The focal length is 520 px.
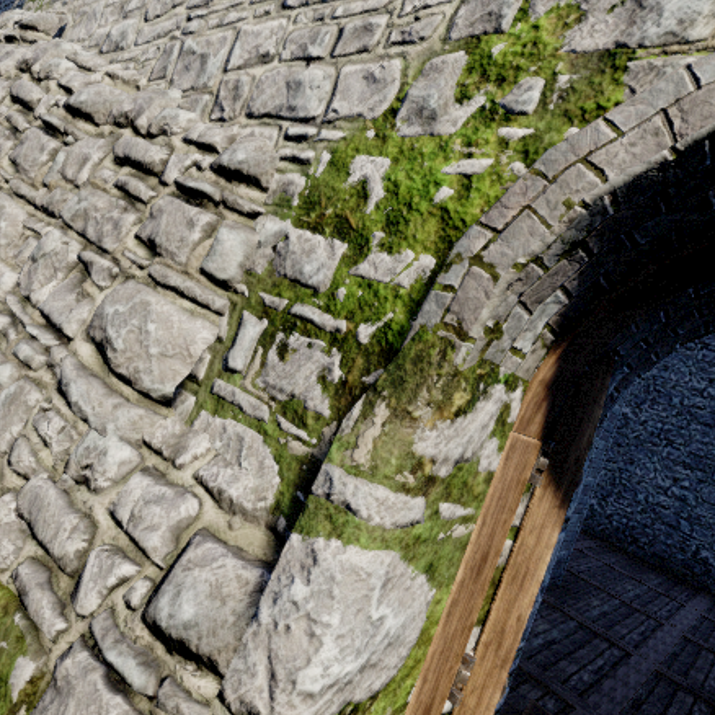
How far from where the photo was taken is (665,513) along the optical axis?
16.7 m

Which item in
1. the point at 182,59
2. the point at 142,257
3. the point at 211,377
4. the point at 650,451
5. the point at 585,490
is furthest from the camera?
the point at 650,451

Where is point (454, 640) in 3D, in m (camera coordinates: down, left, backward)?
(1.42, -0.50, -2.69)

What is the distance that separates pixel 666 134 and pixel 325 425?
1805 mm

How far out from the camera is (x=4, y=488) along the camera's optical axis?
3.32m

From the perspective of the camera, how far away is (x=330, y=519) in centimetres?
205

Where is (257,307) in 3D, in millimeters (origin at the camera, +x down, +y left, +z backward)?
(-297, 574, -3052)

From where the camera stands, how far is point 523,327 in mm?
2219

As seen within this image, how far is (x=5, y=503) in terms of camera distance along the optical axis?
3209 mm

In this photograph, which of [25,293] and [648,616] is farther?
[648,616]

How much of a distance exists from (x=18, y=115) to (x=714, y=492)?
63.1 feet

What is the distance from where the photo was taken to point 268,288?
3031mm

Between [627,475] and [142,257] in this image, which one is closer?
[142,257]

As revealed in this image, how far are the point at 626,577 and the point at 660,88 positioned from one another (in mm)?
14484

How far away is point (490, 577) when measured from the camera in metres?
2.81

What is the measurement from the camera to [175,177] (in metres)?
3.68

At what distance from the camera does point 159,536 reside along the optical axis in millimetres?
2602

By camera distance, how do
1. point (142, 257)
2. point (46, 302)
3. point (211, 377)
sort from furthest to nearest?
point (46, 302) → point (142, 257) → point (211, 377)

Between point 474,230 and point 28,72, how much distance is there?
628cm

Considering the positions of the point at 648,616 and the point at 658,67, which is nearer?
the point at 658,67

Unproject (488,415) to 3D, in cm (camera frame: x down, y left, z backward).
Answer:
(25, -59, -231)

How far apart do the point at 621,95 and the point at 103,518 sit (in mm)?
3143

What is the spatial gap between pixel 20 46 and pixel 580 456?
8623 mm
